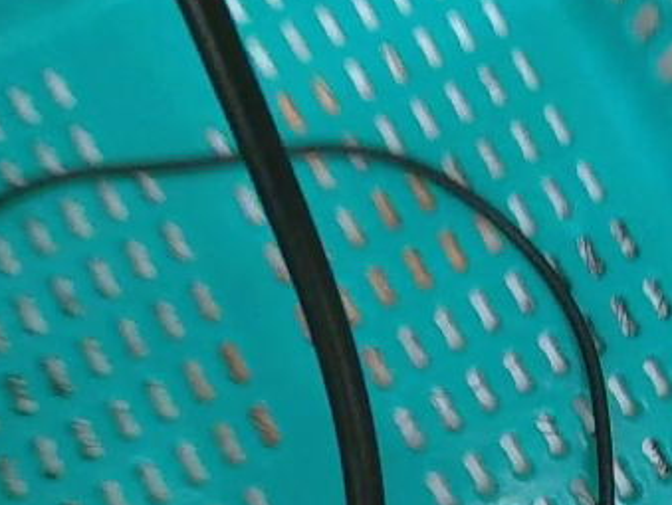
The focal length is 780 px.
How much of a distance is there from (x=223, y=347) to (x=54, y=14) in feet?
0.283

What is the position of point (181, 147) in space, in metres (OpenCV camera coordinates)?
(-0.035, -0.024, 0.179)

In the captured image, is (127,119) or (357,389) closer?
(357,389)

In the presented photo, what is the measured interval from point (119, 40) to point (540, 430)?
130 mm

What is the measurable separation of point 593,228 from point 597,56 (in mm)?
40

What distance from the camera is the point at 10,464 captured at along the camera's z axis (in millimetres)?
166

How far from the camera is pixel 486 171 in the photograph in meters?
0.176

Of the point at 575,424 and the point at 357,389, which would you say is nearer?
the point at 357,389

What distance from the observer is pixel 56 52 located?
0.599 feet

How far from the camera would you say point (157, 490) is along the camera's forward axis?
6.50 inches

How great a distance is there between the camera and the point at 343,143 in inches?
6.99

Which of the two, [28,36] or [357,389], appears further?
[28,36]

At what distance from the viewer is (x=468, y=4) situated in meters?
0.184

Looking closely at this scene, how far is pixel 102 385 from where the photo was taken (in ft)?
0.556

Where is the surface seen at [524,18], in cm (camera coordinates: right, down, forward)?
(4.4, -5.5, 18.2)

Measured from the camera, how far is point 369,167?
0.177 meters

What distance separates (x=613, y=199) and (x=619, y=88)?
25 millimetres

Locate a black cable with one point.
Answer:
[254, 141]
